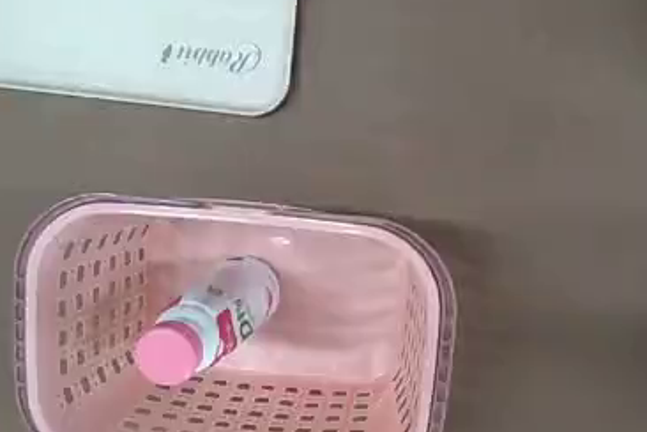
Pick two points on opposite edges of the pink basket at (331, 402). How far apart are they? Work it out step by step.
Actual size: about 29.7 cm
Edges: (16, 322), (449, 363)
Size in the image = sqrt((449 - 16)^2 + (363 - 322)^2) = 435 px
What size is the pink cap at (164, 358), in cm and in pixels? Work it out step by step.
Actual size: about 4.2 cm
Edges: (146, 377), (194, 329)
Size in the image = sqrt((194 - 146)^2 + (377 - 329)^2) = 68 px
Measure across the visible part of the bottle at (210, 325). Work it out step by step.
Actual size: about 5.2 cm
Edges: (184, 294), (232, 350)
Size in the image = sqrt((232 - 184)^2 + (350 - 294)^2) = 74 px
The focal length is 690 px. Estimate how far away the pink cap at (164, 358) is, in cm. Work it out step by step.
Depth = focal length * actual size / size in the image = 690 * 4.2 / 68 = 42.6 cm
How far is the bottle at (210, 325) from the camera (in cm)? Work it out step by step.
Depth = focal length * actual size / size in the image = 690 * 5.2 / 74 = 48.5 cm
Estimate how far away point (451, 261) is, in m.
0.63
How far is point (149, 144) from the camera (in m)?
0.62
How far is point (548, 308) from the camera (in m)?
0.64
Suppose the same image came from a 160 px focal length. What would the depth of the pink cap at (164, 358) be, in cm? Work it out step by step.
Depth = focal length * actual size / size in the image = 160 * 4.2 / 68 = 9.9 cm
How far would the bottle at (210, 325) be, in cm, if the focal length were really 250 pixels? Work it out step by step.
Depth = focal length * actual size / size in the image = 250 * 5.2 / 74 = 17.6 cm
